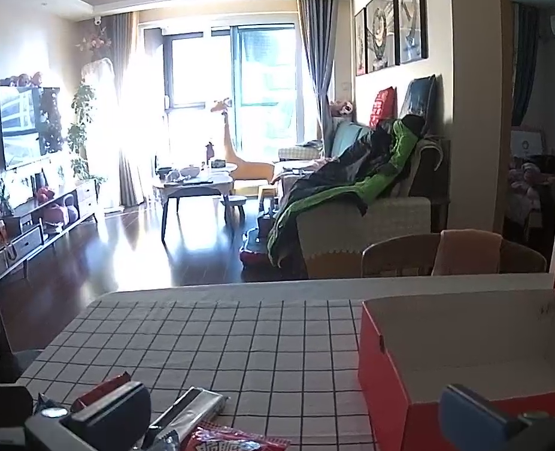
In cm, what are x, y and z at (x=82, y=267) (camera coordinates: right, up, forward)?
(-153.0, -29.2, 324.6)

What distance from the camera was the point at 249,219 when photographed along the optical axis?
412.1 cm

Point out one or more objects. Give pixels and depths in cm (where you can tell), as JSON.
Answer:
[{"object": "dark wooden floor", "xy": [138, 259], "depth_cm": 334.4}, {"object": "sofa", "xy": [360, 223], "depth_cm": 208.3}, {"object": "television", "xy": [17, 124], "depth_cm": 317.9}, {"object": "large window", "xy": [226, 79]}]

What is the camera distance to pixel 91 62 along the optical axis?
4.250 m

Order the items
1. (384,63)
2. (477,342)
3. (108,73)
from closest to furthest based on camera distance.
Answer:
(477,342)
(384,63)
(108,73)

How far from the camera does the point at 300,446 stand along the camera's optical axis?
402 mm

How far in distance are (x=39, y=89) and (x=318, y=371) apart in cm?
395.2

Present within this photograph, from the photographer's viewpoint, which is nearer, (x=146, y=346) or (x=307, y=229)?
(x=146, y=346)

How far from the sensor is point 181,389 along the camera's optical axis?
1.641ft

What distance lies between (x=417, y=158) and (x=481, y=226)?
535 mm

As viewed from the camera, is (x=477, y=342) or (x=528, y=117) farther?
(x=528, y=117)

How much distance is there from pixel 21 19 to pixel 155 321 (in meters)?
3.685

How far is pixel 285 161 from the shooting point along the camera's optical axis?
4.760 meters

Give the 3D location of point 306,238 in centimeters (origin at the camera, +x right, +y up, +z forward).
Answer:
(13.7, -6.2, 213.0)

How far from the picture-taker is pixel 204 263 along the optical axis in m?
3.168

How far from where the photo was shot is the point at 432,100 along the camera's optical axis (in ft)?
7.484

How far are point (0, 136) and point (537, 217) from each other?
423.9cm

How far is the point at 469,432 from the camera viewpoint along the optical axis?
0.093m
